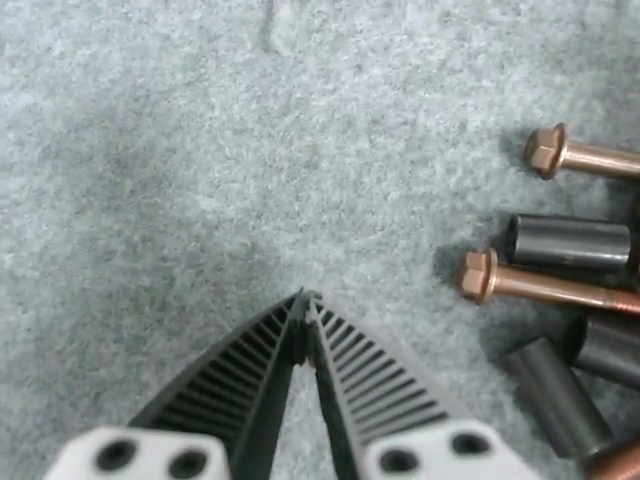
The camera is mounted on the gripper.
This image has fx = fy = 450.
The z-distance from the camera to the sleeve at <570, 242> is 15 cm.
